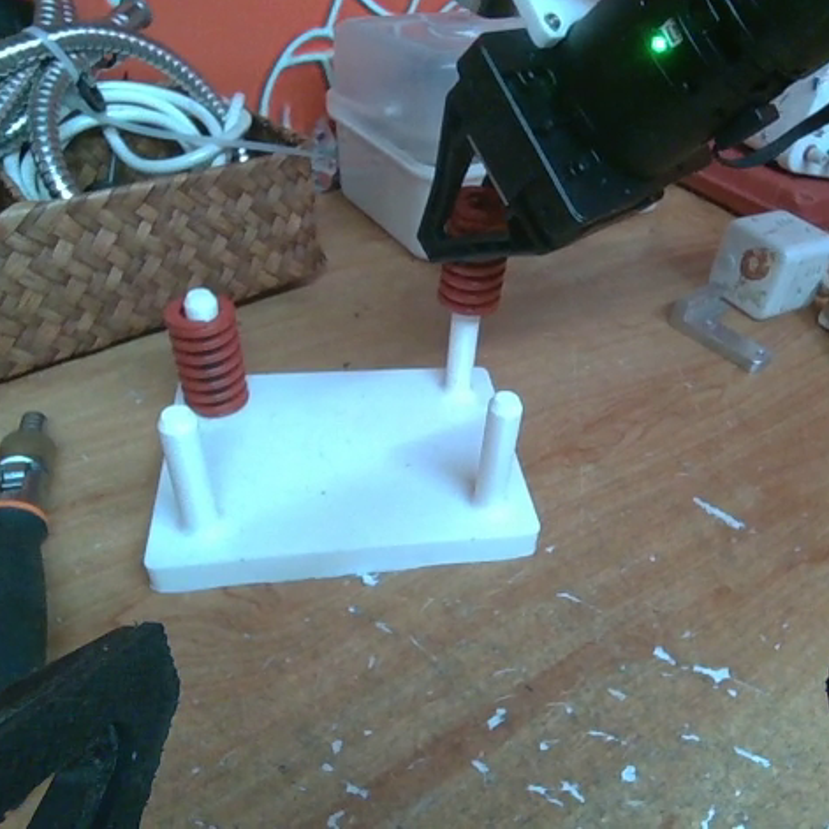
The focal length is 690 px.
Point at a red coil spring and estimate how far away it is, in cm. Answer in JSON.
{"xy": [205, 345], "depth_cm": 30.2}
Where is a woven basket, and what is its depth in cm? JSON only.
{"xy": [36, 284], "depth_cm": 32.6}
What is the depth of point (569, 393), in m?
0.399
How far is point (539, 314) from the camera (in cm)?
46.2
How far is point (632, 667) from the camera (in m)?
0.269
